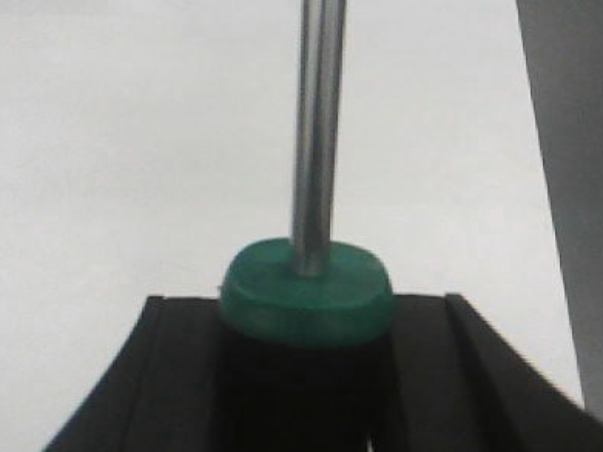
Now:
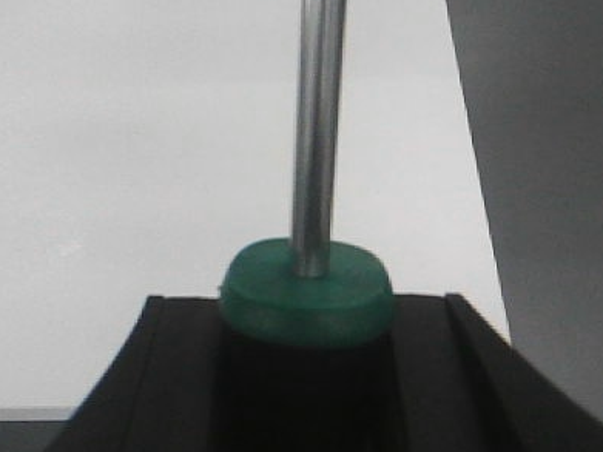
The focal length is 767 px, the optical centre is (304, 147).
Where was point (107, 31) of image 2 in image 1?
[146, 125]
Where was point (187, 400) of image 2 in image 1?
on the gripper
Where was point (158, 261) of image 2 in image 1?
hidden
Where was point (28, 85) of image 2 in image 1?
[54, 190]
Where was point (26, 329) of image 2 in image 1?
out of view
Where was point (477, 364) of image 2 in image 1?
on the gripper
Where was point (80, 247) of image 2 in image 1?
hidden
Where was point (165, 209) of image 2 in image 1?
hidden
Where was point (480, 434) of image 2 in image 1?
on the gripper
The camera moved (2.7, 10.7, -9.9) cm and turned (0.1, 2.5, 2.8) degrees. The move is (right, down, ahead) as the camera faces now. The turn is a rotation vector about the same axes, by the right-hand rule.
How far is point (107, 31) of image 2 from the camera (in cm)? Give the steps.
Match in image 1: (146, 125)
Lens distortion: small
Without the rotation = (146, 125) rotated by (-0.1, -2.5, -2.8) degrees = (110, 135)
Shift in y = 135 - 31 = 104 px
Pixels from centre = 135 - 147 = -12 px
Depth = (focal length * move down - pixels from centre * move ahead) / shift = (767 * 10.7 - (-12) * (-9.9)) / 104 = (8206.9 - 118.8) / 104 = 8088.1 / 104 = 77.8 cm
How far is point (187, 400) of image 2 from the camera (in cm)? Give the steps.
Match in image 1: it moves with the camera, so can't triangulate
Depth ~ 8.6 cm
